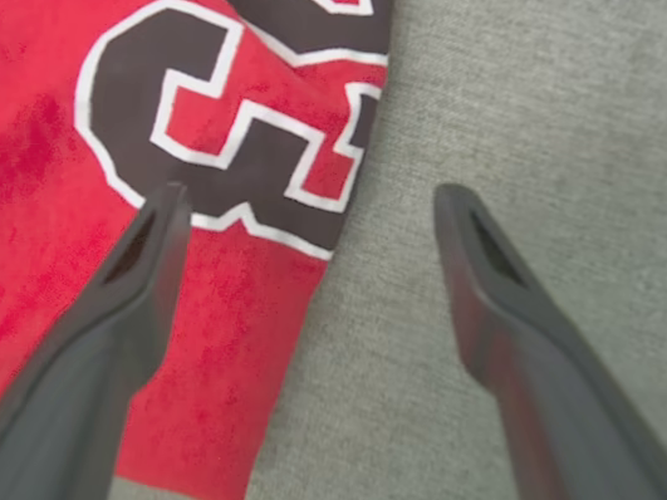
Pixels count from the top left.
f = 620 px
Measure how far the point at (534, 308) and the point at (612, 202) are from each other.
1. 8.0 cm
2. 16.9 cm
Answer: 1.
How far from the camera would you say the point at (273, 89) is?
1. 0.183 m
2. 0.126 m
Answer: 2.
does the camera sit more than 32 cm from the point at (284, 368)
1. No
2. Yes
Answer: 1.
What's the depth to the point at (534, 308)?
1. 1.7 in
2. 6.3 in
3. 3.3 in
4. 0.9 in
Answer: 3.
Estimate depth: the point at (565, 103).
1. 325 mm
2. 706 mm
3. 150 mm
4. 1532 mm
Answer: 3.
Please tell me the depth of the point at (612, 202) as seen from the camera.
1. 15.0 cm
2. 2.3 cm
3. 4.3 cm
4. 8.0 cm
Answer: 1.
